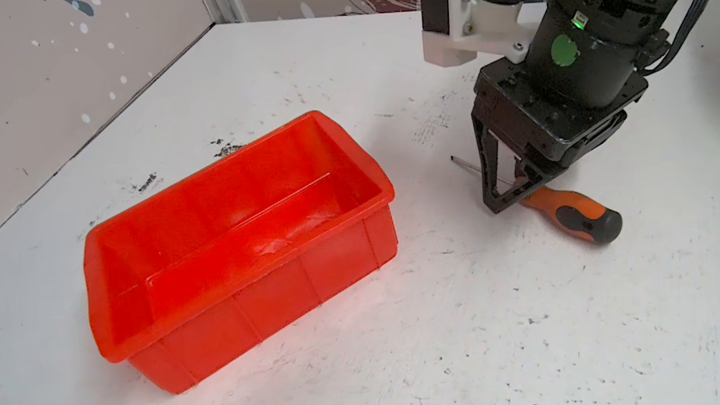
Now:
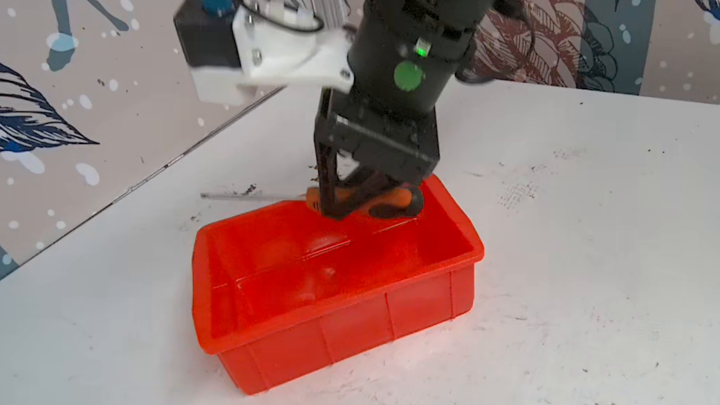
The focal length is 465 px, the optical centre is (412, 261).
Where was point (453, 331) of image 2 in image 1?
[381, 281]
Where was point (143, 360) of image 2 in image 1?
[58, 385]
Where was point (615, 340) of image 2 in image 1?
[542, 252]
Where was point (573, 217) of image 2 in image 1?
hidden
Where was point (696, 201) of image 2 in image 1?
hidden
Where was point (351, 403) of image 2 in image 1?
[286, 376]
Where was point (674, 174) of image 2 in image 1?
hidden
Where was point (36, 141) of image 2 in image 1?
out of view
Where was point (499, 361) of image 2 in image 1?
[431, 300]
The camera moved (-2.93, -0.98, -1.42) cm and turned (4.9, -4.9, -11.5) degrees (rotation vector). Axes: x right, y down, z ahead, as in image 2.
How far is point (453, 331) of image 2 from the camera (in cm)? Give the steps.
Match in image 1: (381, 281)
Lens distortion: small
Corrected for the turn = (381, 281) rotated by (-4.9, 4.9, 11.5) degrees = (413, 318)
Parallax in x = 413 − 453 = -40 px
Pixels from centre = 413 − 412 = 1 px
Depth = (focal length × move right − pixels from centre × move ahead) / parallax = (465 × (-2.93) − 1 × (-1.42)) / (-40) = (-1362.45 − (-1.42)) / (-40) = -1361.03 / (-40) = 34.0 cm
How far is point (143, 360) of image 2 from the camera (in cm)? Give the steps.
Match in image 1: (58, 385)
Lens distortion: small, but non-square pixels can throw off triangulation
Depth ≈ 35.7 cm
